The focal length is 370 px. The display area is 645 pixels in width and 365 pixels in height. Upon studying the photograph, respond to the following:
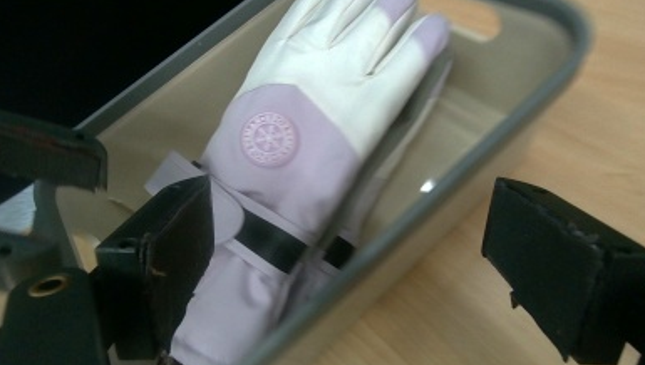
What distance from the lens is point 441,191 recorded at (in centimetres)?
14.1

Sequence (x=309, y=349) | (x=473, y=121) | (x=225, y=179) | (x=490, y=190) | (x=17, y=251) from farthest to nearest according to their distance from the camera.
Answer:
(x=473, y=121)
(x=490, y=190)
(x=225, y=179)
(x=309, y=349)
(x=17, y=251)

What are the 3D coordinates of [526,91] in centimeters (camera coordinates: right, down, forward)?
(12.2, -5.5, 22.0)

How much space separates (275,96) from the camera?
19.6 centimetres

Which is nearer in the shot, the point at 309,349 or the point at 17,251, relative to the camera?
the point at 17,251

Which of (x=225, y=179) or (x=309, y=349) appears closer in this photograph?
(x=309, y=349)

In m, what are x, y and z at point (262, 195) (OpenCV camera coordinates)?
(-0.030, 0.006, 0.182)

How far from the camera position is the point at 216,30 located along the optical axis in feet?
0.806

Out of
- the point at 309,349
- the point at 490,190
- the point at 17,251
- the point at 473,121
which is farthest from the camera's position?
the point at 473,121

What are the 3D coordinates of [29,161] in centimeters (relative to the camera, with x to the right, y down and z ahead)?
(-10.9, -0.8, 13.1)

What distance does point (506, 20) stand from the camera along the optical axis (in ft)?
0.652

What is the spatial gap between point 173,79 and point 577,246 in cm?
24.3

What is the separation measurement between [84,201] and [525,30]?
0.923 ft

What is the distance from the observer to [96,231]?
222 mm

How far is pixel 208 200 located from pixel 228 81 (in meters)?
0.193

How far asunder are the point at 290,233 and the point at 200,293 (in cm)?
4.9

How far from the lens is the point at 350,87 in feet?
0.619

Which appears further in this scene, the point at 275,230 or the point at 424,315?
the point at 424,315

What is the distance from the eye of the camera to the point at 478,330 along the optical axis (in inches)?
7.52

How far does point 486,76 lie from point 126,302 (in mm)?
240

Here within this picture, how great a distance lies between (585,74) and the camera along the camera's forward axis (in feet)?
0.831

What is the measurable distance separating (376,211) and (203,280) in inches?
4.66

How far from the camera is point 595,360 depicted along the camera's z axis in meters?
0.070
